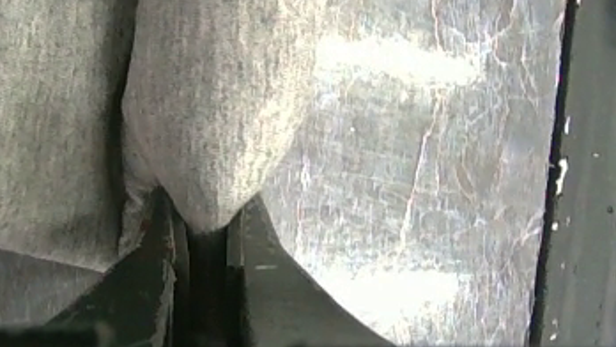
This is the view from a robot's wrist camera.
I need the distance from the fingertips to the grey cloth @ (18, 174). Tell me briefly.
4.3 cm, roughly.
